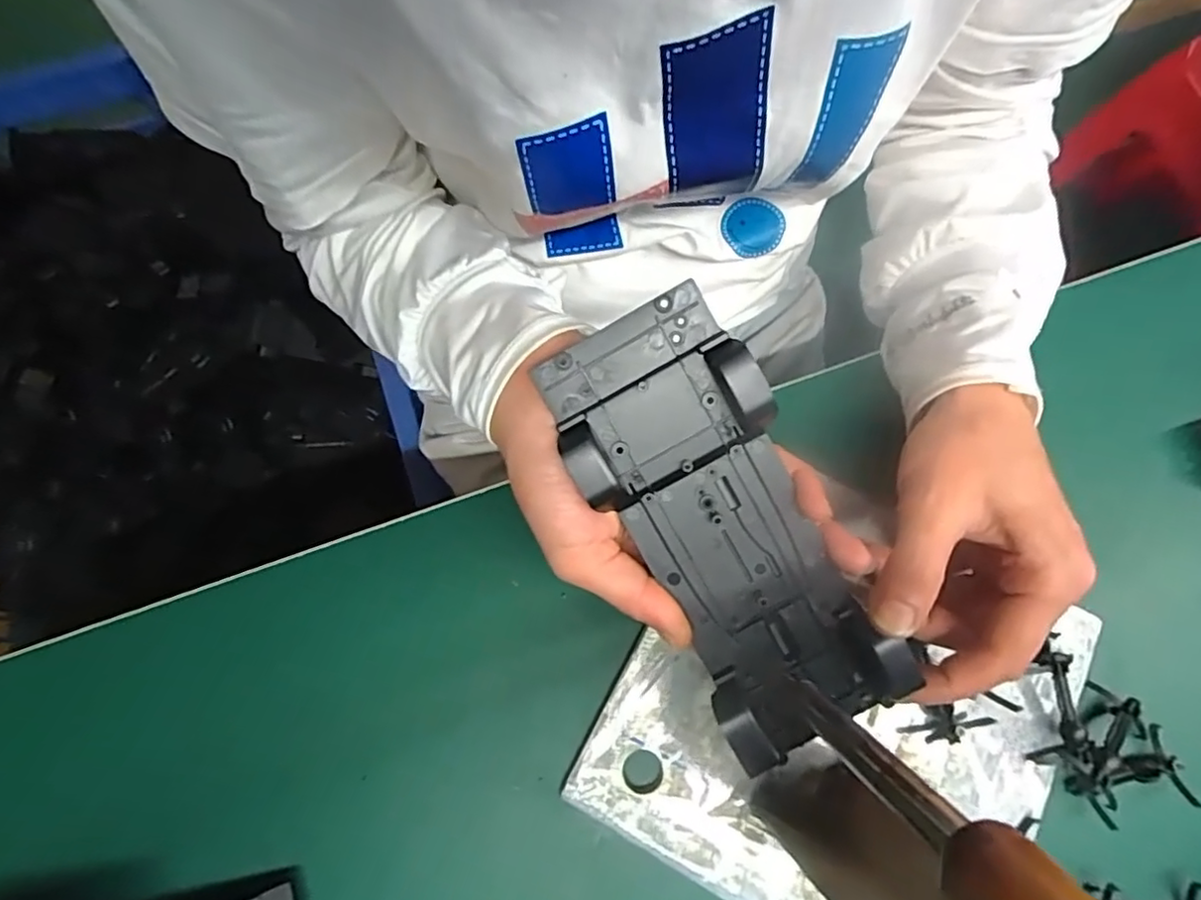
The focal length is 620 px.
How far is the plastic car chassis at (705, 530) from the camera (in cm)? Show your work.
Edge pixels: (620, 316), (846, 715)
True span ~ 18.1 cm
Apparent span = sqrt((846 - 620)**2 + (715 - 316)**2) = 459 px
Distance from the camera = focal length * true span / apparent span = 620 * 18.1 / 459 = 24.4 cm
